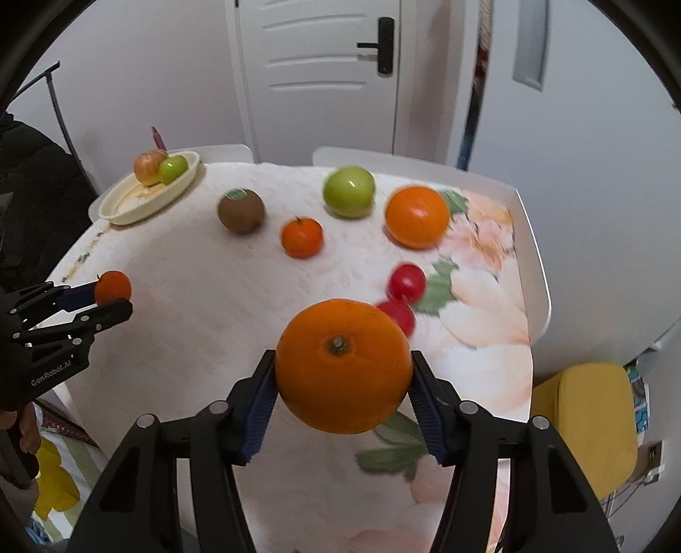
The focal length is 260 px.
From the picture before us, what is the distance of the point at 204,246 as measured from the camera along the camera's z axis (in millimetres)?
246

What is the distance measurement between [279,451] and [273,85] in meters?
1.372

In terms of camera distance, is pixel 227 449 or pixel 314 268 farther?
pixel 314 268

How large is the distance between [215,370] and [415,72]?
1.144 metres

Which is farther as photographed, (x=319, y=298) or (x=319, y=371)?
(x=319, y=298)

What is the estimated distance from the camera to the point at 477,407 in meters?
0.070

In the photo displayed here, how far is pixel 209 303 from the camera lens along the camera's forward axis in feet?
0.660

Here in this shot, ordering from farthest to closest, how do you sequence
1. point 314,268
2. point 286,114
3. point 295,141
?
1. point 295,141
2. point 286,114
3. point 314,268

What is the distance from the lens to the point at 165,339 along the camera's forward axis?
17.9cm

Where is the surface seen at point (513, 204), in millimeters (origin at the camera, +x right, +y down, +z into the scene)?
(207, -102, 251)

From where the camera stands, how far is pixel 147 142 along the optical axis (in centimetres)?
67.0

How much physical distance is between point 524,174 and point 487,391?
1.075 ft

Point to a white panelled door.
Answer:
(319,64)

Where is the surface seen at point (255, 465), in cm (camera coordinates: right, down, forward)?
(-5.2, 10.6, 12.6)

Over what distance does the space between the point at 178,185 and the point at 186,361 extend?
0.262 meters

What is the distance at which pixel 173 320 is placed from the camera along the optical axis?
190mm

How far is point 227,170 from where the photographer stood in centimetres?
35.4

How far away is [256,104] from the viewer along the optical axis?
103.8 centimetres
